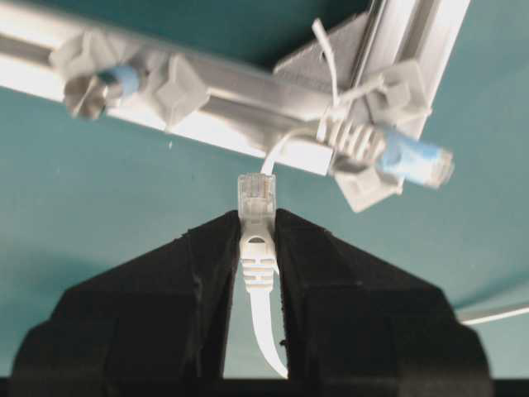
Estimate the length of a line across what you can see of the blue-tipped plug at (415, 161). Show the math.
True span ~ 2.3 cm
Opposite edges: (384, 148), (450, 176)
Apparent span = sqrt((450 - 384)**2 + (176 - 148)**2) = 72 px
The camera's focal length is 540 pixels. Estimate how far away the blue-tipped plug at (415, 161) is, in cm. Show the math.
Depth = focal length * true span / apparent span = 540 * 2.3 / 72 = 17.2 cm
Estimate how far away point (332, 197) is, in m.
0.237
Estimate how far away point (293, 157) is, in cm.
20.0
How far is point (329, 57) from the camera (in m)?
0.162
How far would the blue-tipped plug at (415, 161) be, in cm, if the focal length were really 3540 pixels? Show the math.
Depth = focal length * true span / apparent span = 3540 * 2.3 / 72 = 113.1 cm
